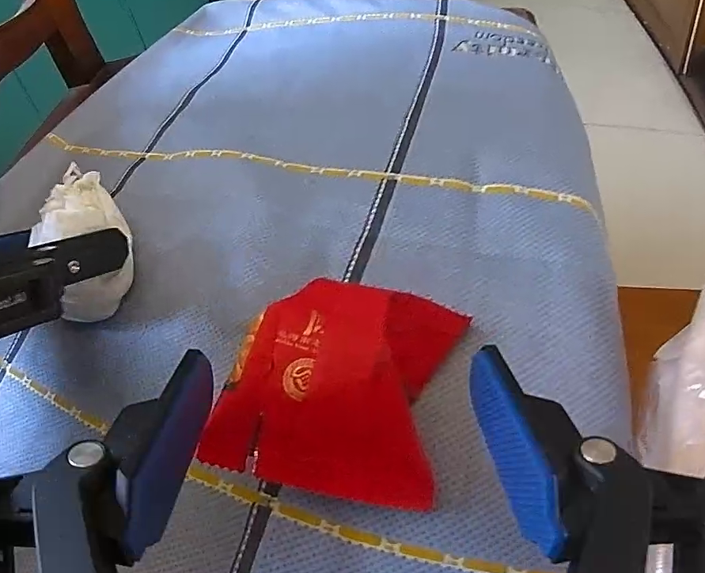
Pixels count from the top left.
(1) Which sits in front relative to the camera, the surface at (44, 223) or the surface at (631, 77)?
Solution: surface at (44, 223)
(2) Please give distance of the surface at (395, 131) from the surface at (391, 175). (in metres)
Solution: 0.034
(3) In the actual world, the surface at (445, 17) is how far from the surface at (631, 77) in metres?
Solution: 0.915
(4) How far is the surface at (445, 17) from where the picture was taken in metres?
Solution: 0.298
